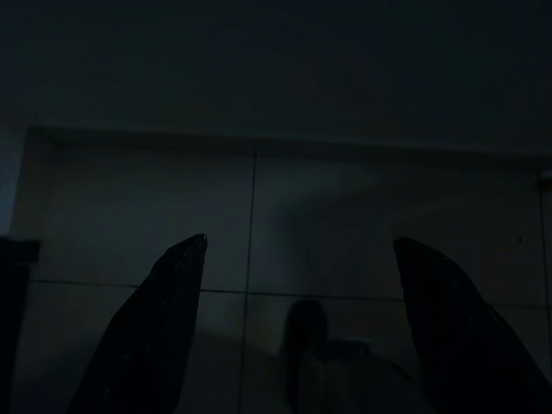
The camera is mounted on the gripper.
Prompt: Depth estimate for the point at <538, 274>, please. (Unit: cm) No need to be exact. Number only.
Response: 61

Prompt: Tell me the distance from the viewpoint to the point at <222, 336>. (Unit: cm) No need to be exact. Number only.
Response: 56

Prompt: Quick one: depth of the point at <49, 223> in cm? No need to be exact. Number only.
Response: 58

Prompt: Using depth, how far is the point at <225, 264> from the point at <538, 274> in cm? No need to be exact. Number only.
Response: 54

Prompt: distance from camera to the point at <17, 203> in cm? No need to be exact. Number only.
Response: 53

